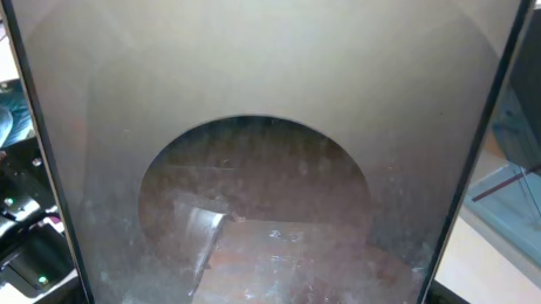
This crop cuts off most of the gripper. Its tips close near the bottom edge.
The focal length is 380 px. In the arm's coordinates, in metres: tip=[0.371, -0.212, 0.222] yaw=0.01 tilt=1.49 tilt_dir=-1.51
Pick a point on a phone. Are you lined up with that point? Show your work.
Phone: pixel (264, 85)
Where the gripper would land, going straight down: (250, 297)
Offset right in the picture ≈ 0.032 m
Offset up in the picture ≈ 0.006 m
Picture right, in the arm's axes = (cos(yaw), sin(yaw)) = (cos(0.01), sin(0.01)) = (1.000, 0.010)
Picture up, in the arm's axes = (-sin(yaw), cos(yaw)) = (-0.010, 1.000)
Move = offset right × picture right + offset up × picture up = 0.032 × (1.000, 0.010) + 0.006 × (-0.010, 1.000) = (0.032, 0.006) m
Goal = tip + move = (0.371, -0.212) + (0.032, 0.006) = (0.403, -0.206) m
Distance to move = √(0.032² + 0.006²) = 0.033 m
Lined up (within 0.02 m)? 0.033 ≥ 0.02, so no
